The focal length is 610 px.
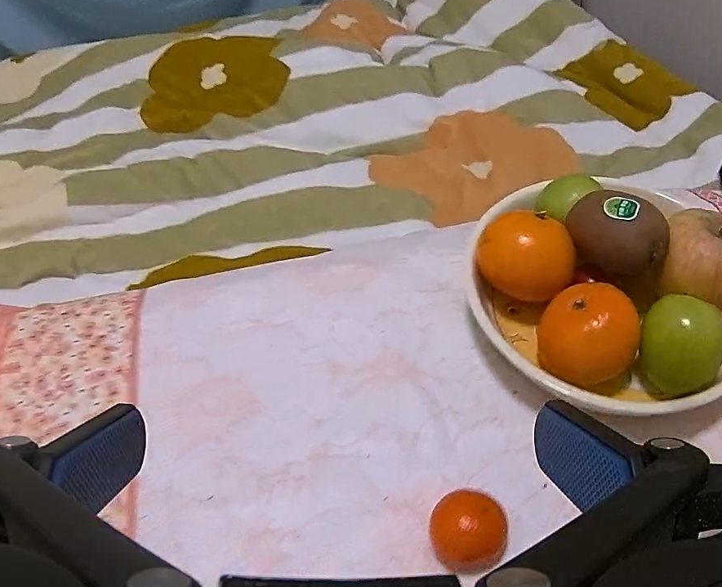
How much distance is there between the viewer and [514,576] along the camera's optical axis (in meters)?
0.065

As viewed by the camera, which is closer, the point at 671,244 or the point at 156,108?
the point at 671,244

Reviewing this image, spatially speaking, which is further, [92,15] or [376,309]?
[92,15]

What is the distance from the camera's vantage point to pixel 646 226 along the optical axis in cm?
32.0

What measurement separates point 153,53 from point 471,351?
0.915 metres

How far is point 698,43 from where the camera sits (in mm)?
1061

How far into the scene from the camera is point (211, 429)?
33.8 centimetres

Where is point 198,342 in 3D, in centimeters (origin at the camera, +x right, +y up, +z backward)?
(-10.4, -3.2, -38.4)

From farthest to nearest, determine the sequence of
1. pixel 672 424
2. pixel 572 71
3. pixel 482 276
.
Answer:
pixel 572 71
pixel 482 276
pixel 672 424

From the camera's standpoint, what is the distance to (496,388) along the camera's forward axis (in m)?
0.344

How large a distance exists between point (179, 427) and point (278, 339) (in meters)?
0.084

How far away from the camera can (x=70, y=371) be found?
0.374 metres

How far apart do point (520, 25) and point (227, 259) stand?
0.733 meters

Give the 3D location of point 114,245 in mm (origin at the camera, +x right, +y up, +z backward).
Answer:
(-324, 61, -758)

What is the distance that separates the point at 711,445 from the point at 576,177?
194 mm

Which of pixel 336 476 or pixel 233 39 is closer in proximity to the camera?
pixel 336 476

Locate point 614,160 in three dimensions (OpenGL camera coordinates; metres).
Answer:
(0.351, 0.180, -0.777)

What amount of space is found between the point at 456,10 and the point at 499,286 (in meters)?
0.937

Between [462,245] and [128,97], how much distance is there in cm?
77.2

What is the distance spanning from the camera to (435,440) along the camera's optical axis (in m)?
0.324

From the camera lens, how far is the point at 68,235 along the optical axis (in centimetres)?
77.0

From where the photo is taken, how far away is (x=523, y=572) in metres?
0.066

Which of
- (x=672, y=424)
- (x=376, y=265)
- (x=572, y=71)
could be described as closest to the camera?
(x=672, y=424)
